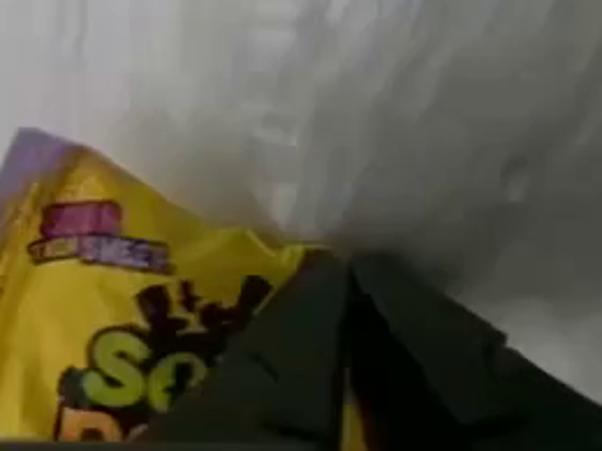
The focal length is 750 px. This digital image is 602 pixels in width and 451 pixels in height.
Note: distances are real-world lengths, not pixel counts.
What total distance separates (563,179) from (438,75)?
0.018 metres

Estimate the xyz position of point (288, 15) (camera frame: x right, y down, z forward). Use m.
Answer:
(-0.001, -0.024, 0.083)

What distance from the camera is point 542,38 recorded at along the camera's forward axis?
3.02 inches

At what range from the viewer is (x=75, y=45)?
0.091m

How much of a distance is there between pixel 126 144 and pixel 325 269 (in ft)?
0.100

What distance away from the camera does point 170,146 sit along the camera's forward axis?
3.72 inches

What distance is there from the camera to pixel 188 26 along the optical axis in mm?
86

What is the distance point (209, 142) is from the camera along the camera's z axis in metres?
0.092

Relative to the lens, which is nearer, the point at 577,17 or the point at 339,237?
the point at 577,17

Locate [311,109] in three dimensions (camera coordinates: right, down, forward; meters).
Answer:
(0.001, -0.014, 0.087)

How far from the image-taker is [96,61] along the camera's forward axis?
91 millimetres

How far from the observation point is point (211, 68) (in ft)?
0.288

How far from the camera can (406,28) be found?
0.262ft

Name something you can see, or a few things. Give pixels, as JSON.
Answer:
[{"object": "yellow packet", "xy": [82, 364]}]

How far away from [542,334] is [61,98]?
68 millimetres

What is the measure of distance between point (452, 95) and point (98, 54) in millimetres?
43
